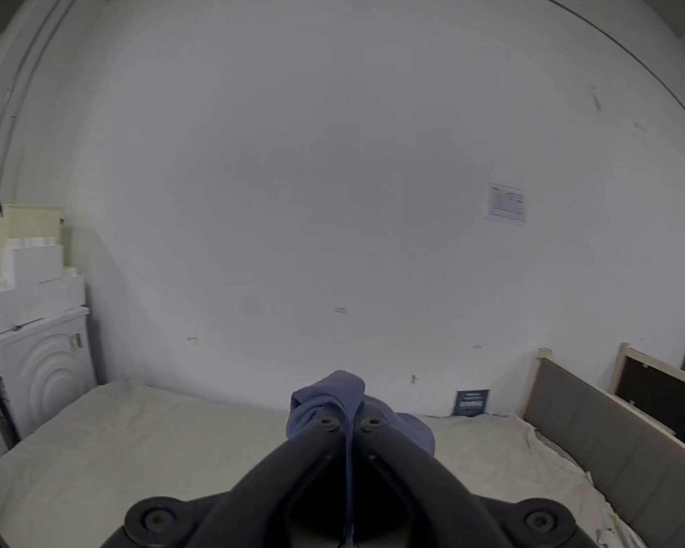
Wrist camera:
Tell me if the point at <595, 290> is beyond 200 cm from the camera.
No.
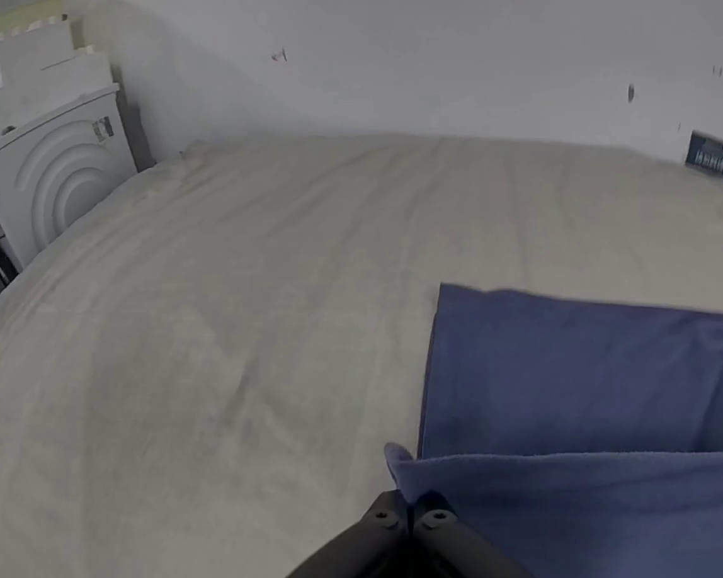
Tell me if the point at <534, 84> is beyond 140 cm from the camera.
No.
